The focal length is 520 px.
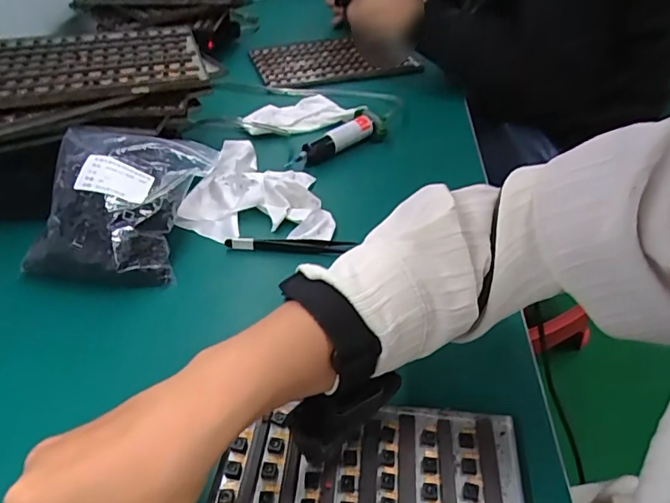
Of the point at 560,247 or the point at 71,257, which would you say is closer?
the point at 560,247

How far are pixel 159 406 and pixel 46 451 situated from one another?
0.184 ft

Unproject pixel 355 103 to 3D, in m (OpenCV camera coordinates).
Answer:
(0.028, -0.200, 0.697)

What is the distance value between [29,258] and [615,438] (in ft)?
1.85

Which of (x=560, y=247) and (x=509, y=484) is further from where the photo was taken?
(x=509, y=484)

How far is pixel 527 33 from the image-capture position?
771mm

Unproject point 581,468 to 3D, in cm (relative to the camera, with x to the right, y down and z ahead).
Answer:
(23.9, 21.0, 49.9)

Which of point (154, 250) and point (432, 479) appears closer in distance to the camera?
point (432, 479)

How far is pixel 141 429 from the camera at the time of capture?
0.23 meters

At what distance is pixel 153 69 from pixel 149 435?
42.4 cm

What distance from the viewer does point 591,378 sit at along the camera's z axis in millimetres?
488

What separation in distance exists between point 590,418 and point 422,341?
30.7 cm

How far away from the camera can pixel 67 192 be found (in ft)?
1.45

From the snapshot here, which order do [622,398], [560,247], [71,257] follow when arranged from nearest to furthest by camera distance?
[560,247] → [71,257] → [622,398]

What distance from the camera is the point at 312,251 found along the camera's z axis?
0.47 metres

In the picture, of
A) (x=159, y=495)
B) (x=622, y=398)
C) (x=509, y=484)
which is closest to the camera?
(x=159, y=495)

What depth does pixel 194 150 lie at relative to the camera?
0.51m

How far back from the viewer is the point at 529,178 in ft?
0.98

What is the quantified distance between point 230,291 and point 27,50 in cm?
37.4

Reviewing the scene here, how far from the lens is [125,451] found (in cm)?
22.5

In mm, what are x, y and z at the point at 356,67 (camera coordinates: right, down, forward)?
(33, -288, 807)

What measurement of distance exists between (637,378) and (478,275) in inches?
11.71

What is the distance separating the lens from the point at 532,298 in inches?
11.69
